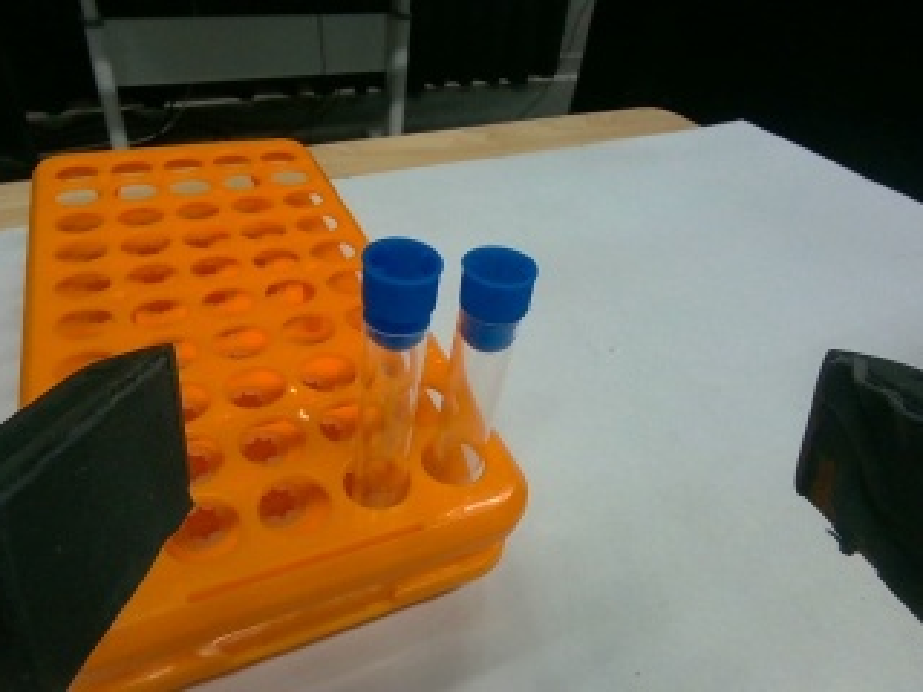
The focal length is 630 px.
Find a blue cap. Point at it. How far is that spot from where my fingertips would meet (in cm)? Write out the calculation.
Where the fingertips would meet: pixel (486, 388), depth ≈ 11.4 cm
Blue cap: pixel (405, 263), depth ≈ 12.6 cm
Ahead = object depth − fingertip depth = 12.6 − 11.4 = 1.2 cm
Right of the fingertips ≈ -1.5 cm
Down from the fingertips ≈ -2.4 cm
Distance = √(ahead² + right² + down²) = √(1.2² + (-1.5)² + (-2.4)²) = 3.1 cm
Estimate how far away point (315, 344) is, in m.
0.208
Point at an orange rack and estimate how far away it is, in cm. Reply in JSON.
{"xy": [197, 240], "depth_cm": 25.0}
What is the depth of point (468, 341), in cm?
14.4
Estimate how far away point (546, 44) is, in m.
2.436
